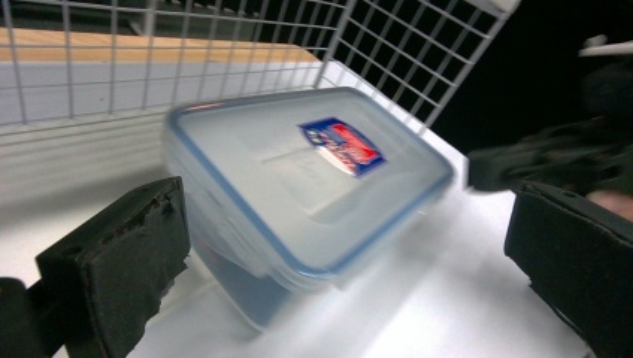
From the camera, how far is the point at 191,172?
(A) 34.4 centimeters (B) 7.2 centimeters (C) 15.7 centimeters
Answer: C
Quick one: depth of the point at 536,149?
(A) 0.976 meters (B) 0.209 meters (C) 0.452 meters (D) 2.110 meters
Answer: B
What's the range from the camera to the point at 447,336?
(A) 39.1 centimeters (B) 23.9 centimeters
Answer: B
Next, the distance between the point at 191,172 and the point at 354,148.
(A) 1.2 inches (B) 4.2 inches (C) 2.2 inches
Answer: B
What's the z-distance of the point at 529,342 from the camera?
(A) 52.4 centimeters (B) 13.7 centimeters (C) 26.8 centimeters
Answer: C
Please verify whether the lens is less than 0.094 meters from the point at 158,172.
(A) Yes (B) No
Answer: B
